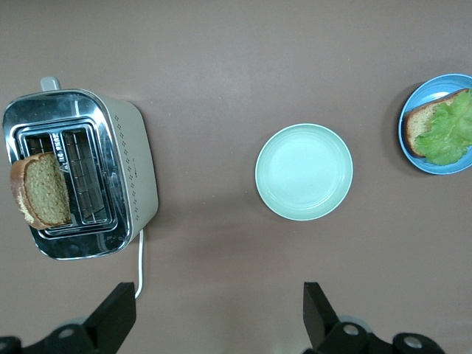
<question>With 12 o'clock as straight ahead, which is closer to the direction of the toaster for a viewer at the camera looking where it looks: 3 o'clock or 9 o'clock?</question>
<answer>9 o'clock</answer>
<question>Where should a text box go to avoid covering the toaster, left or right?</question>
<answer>right</answer>
